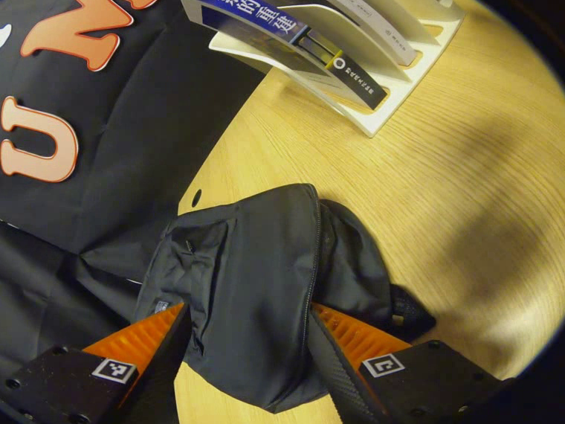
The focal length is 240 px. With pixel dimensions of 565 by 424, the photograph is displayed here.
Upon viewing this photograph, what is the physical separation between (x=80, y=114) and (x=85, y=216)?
434mm

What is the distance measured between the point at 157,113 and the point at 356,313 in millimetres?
661

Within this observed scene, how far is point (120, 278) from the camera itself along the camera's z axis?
2.730 feet

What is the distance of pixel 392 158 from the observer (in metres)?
0.228

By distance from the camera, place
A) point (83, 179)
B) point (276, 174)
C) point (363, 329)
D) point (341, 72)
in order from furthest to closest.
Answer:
point (83, 179)
point (276, 174)
point (341, 72)
point (363, 329)

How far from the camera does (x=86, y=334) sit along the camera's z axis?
21.75 inches

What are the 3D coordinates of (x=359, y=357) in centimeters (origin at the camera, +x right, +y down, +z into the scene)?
(3.7, 7.0, 8.1)

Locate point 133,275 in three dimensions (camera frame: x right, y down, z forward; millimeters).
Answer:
(-691, 350, 925)

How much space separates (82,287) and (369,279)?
103.5 cm

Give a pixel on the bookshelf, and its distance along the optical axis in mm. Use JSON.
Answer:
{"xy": [410, 83], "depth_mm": 210}

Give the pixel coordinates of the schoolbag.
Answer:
(253, 288)

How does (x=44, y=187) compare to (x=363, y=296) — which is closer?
(x=363, y=296)

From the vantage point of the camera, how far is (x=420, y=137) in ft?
0.672

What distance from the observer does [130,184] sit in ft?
2.132

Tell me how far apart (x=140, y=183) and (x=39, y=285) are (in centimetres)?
66.9

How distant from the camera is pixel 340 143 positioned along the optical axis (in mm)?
291

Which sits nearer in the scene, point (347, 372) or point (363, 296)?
point (347, 372)

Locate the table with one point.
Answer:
(468,185)

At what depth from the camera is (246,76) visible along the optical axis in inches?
21.78

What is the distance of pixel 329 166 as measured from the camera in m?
0.296
